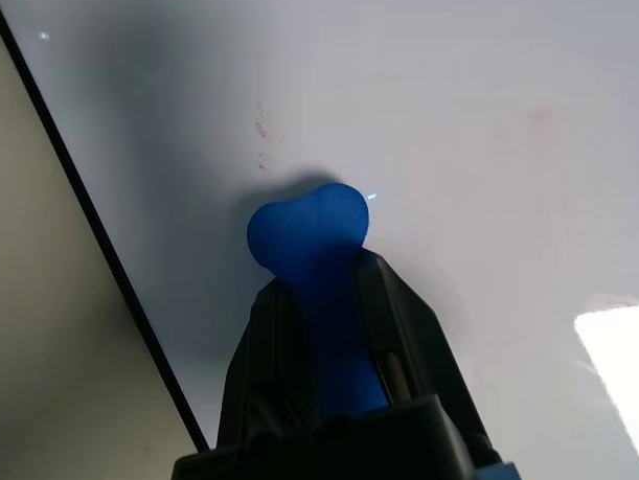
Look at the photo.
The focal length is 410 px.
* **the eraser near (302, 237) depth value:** 12.9 centimeters
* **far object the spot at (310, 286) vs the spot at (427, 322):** the spot at (310, 286)
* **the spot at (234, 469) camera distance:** 6.9 centimeters
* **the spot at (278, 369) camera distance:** 9.5 centimeters
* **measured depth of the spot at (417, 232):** 15.2 centimeters
